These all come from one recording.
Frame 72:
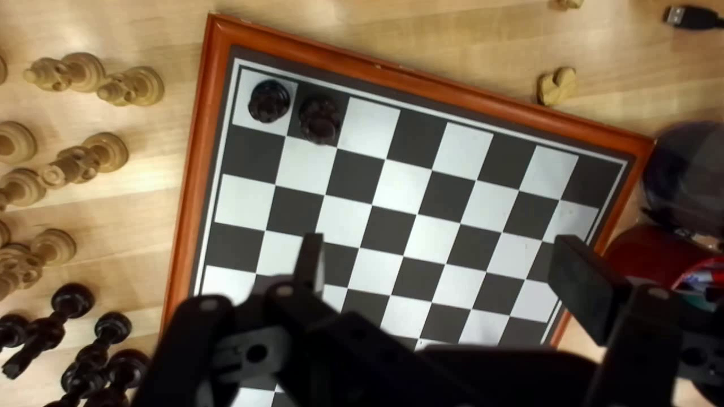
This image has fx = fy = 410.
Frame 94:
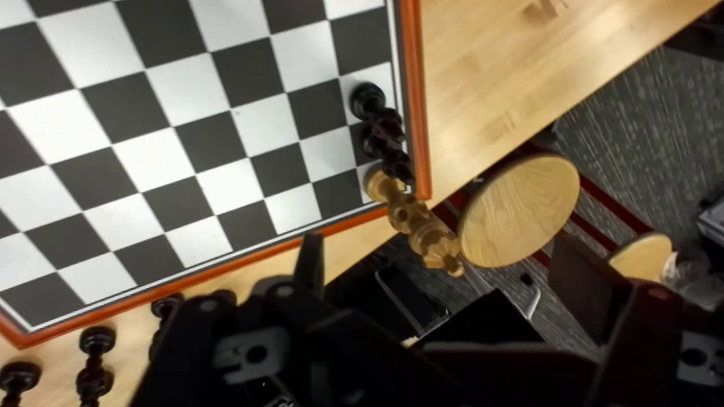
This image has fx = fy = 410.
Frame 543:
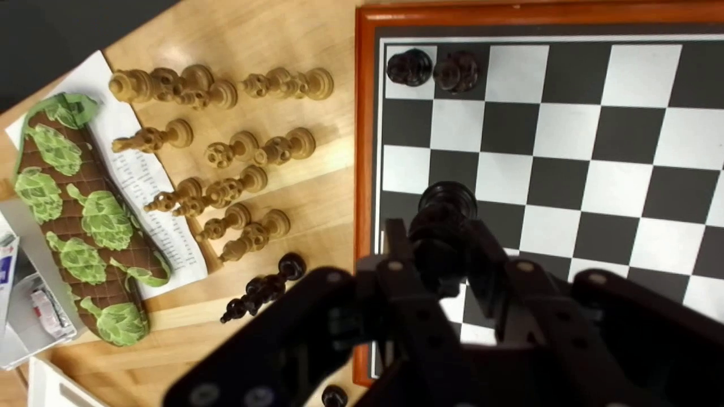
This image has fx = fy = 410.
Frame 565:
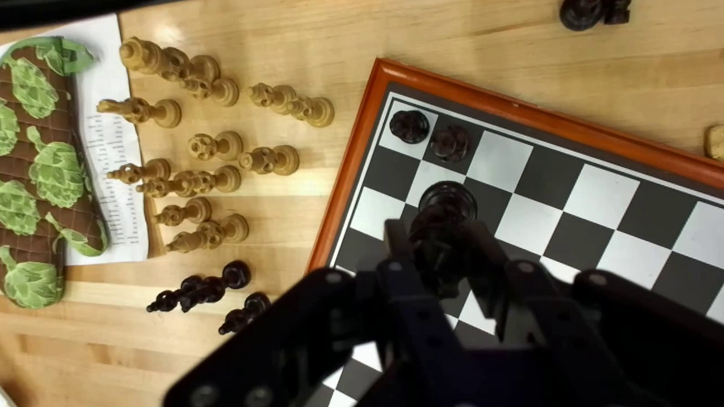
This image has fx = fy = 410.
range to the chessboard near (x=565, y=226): 33 centimeters.
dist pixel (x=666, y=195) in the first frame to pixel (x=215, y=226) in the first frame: 38 centimeters.
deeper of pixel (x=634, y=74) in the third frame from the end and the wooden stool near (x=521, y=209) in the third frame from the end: Pixel (x=634, y=74) in the third frame from the end.
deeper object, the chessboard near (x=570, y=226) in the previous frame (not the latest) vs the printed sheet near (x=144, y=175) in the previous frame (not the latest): The printed sheet.
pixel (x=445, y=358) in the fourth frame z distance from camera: 8 centimeters.
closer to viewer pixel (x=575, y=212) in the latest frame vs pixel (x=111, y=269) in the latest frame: Pixel (x=575, y=212) in the latest frame.
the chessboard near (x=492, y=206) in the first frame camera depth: 36 centimeters.
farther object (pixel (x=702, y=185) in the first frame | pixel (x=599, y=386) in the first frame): Pixel (x=702, y=185) in the first frame.
